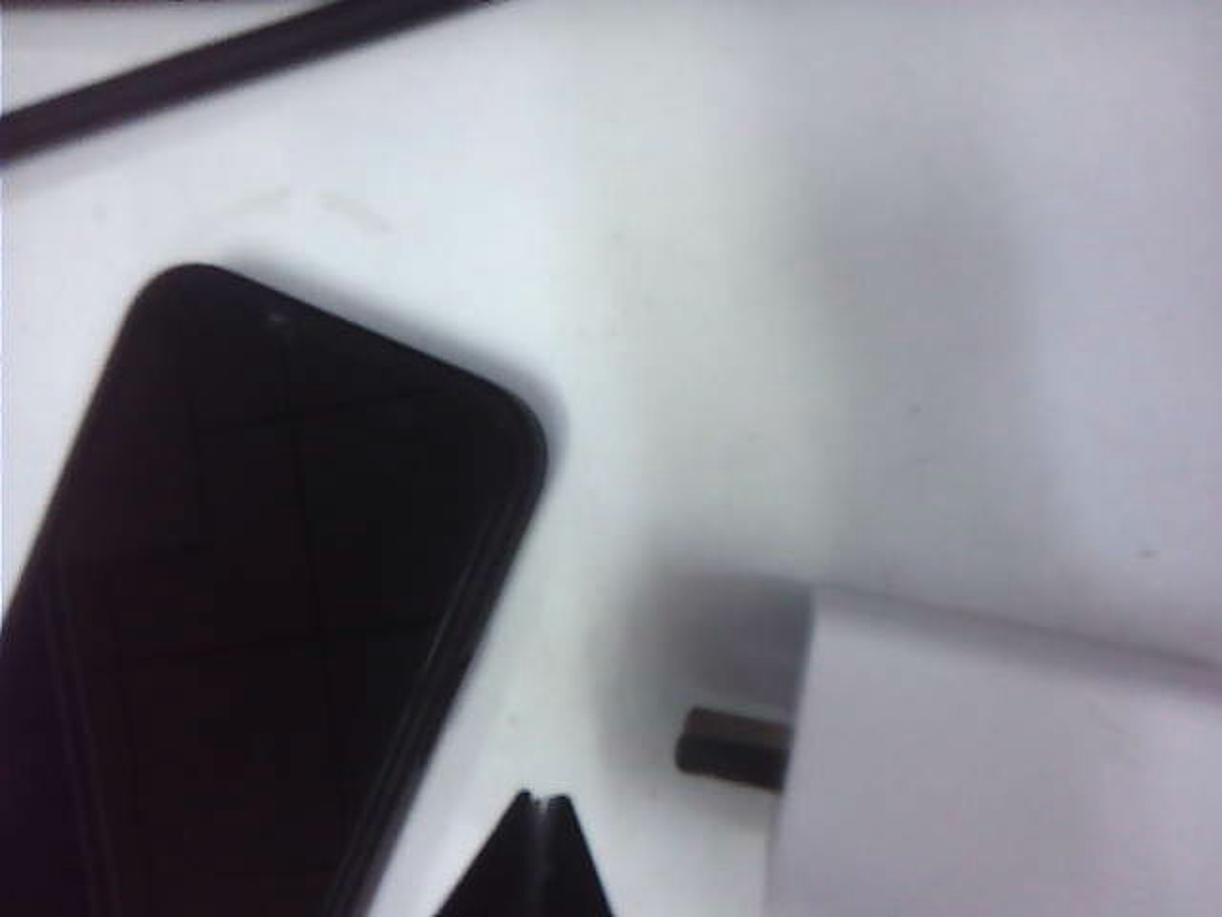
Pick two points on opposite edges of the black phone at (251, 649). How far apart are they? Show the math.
True size ~ 8.5 cm
Edges: (30, 558), (441, 727)
Size in pixels = sqrt((441 - 30)**2 + (727 - 558)**2) = 444 px
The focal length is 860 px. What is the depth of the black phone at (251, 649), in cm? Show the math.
Depth = focal length * true size / size in pixels = 860 * 8.5 / 444 = 16.5 cm
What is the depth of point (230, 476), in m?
0.16
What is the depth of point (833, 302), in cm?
14.9
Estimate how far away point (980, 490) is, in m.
0.14
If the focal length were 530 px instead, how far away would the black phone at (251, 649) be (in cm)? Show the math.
Depth = focal length * true size / size in pixels = 530 * 8.5 / 444 = 10.1 cm
